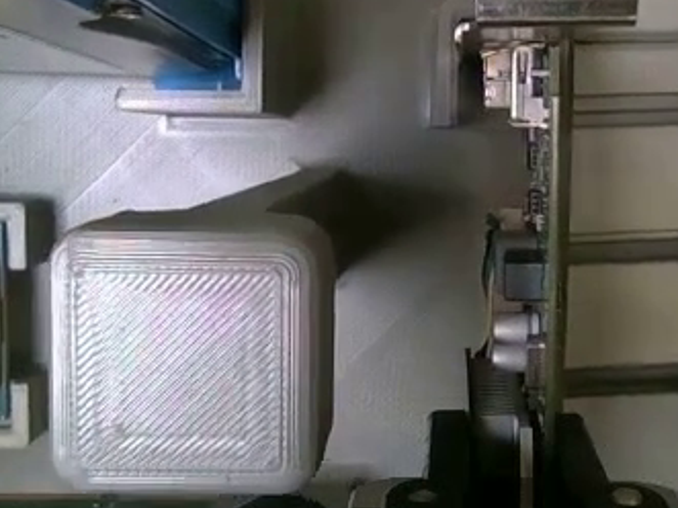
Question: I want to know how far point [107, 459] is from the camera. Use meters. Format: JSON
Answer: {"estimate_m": 0.088}

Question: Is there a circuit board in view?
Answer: Yes, there is.

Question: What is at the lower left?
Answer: It is a pale, rounded square object with diagonal ridges on its top.

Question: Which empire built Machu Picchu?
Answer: The Inca Empire built Machu Picchu.

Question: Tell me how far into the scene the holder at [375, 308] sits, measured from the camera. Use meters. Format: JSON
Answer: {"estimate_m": 0.225}

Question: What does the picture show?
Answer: A robot's gripper holds a circuit board upright beside a pale square object with a ridged top, with parts of other fixtures around the edges.

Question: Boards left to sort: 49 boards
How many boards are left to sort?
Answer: 49 boards

